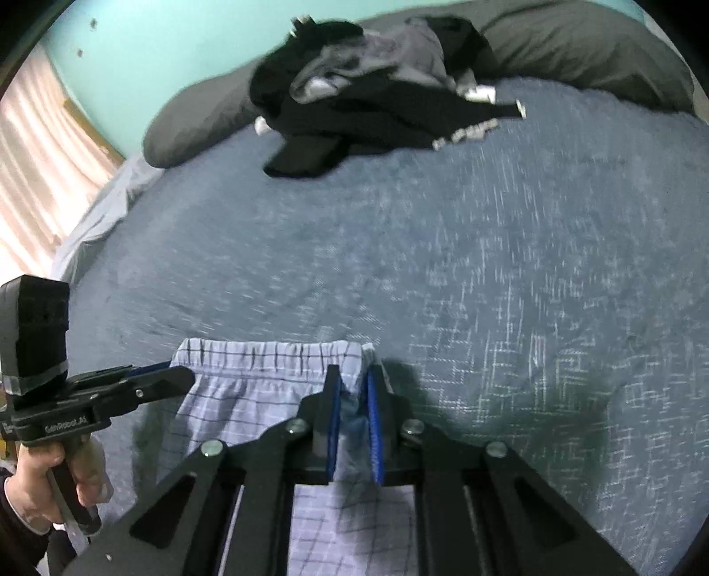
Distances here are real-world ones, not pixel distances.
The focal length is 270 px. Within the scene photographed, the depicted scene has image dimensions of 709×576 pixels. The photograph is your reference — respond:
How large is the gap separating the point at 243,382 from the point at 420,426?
11.9cm

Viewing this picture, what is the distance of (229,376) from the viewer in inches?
6.23

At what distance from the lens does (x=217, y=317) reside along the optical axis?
0.781ft

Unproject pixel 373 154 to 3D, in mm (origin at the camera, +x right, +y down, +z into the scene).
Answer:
(26, -191, 309)

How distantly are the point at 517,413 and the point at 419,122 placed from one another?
32.6 centimetres

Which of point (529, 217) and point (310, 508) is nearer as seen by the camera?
point (310, 508)

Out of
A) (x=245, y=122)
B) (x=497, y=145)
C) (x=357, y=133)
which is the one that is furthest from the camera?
(x=245, y=122)

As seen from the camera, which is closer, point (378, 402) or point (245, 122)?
point (378, 402)

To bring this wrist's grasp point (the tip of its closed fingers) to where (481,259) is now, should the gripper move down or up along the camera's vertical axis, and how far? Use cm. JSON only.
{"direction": "up", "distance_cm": 6.9}

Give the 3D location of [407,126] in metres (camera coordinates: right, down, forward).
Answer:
(0.068, -0.224, 0.285)

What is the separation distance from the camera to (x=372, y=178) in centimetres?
27.7

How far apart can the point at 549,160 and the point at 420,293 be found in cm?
22.4

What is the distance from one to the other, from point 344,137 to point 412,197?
152mm

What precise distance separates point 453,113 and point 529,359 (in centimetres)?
31.1

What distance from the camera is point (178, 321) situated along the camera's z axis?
0.851 feet

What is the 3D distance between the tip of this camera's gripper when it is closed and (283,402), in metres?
0.05

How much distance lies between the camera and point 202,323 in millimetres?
242

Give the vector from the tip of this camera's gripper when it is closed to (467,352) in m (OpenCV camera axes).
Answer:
(0.067, -0.009, 0.021)

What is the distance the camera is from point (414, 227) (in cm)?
21.8

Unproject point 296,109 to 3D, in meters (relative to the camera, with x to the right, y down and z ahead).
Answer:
(-0.090, -0.307, 0.341)

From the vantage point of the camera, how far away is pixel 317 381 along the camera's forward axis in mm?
141

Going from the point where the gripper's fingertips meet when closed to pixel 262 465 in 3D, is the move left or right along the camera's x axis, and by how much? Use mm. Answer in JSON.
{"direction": "left", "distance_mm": 25}

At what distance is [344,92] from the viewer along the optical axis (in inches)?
11.55

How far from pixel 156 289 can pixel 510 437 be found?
432mm

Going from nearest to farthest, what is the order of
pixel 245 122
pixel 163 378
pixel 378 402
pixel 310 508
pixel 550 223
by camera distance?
pixel 378 402, pixel 310 508, pixel 163 378, pixel 550 223, pixel 245 122

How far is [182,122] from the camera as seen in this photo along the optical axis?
2.017 ft

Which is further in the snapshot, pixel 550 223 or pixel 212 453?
pixel 550 223
